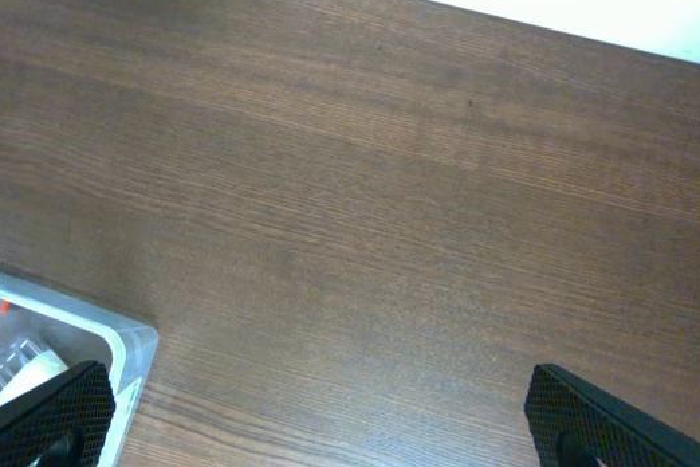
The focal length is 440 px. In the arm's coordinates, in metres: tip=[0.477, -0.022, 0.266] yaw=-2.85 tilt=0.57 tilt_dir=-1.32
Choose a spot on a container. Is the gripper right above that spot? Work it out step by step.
Container: pixel (109, 341)
Spot straight below the gripper: (309, 311)
Offset right in the picture ≈ -0.123 m
Offset up in the picture ≈ -0.014 m
Picture right, in the arm's axes = (cos(yaw), sin(yaw)) = (cos(-2.85), sin(-2.85)) = (-0.958, -0.287)
Picture up, in the arm's axes = (-sin(yaw), cos(yaw)) = (0.287, -0.958)
Move = offset right × picture right + offset up × picture up = -0.123 × (-0.958, -0.287) + (-0.014) × (0.287, -0.958) = (0.114, 0.049) m
New position = tip + move = (0.477, -0.022) + (0.114, 0.049) = (0.591, 0.027) m
Length of the move = √(0.114² + 0.049²) = 0.124 m
Lined up (within 0.02 m)? 0.124 ≥ 0.02, so no
